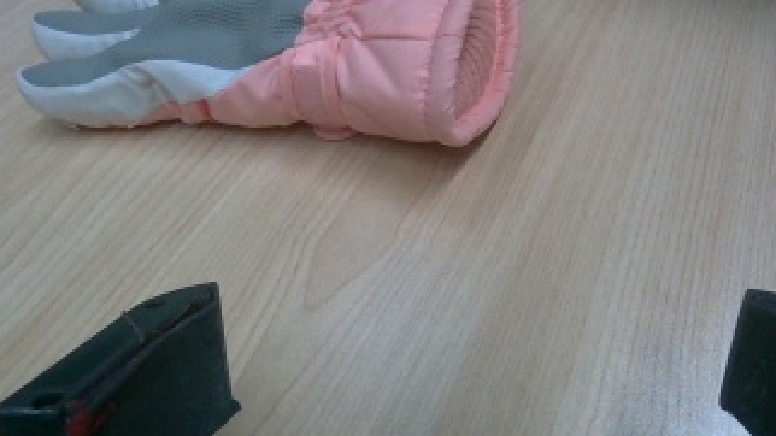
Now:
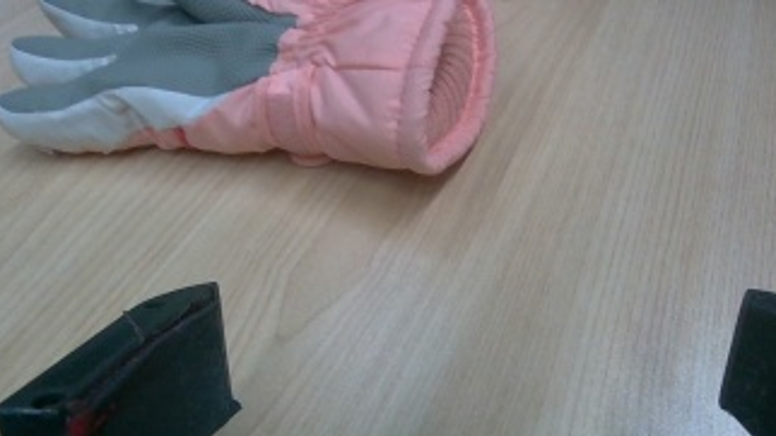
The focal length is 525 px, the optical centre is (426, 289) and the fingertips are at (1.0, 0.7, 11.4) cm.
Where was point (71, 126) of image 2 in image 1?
[95, 100]
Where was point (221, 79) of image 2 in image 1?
[245, 52]
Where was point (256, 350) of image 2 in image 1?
[284, 318]
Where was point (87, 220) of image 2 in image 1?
[113, 193]
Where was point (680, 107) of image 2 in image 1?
[706, 80]
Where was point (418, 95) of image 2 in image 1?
[446, 64]
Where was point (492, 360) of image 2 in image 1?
[520, 328]
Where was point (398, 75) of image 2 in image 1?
[426, 45]
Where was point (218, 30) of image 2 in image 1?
[241, 3]
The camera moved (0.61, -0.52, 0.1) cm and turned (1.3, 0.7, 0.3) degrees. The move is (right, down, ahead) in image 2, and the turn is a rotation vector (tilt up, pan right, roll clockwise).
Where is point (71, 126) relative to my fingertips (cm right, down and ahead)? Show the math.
In image 1: (95, 100)
Lens distortion: small
With the camera's turn undone = (95, 100) rotated by (-1.3, -0.7, -0.3) degrees = (88, 114)
Disparity in x = 88 - 71 = 17 px
Pixels from centre = 88 - 426 = -338 px
Depth = (focal length * move right - pixels from centre * move ahead) / disparity = (525 * 0.61 - (-338) * 0.1) / 17 = (320.25 - (-33.8)) / 17 = 354.05 / 17 = 20.8 cm
Right of the camera: about -14.3 cm
Down from the camera: about -6.5 cm
Offset = (right, down, depth) - fingertips = (-14.3, -6.5, 20.8) - (1.0, 0.7, 11.4) = (-15.3, -7.2, 9.4) cm
If I closed now, would that point be between the fingertips? no
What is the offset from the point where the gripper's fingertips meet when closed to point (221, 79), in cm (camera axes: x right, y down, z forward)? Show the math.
In image 1: (245, 52)
Lens distortion: small, but there's too little parallax to triangulate reliably
Estimated depth: about 18.3 cm
Right of the camera = (x - centre x) * depth / focal length = (221 - 426) * 18.3 / 525 = -7.1 cm
Down from the camera = (y - centre y) * depth / focal length = (79 - 289) * 18.3 / 525 = -7.3 cm
Offset = (right, down, depth) - fingertips = (-7.1, -7.3, 18.3) - (1.0, 0.7, 11.4) = (-8.1, -8.0, 6.9) cm
If I closed now, would that point be between the fingertips? no
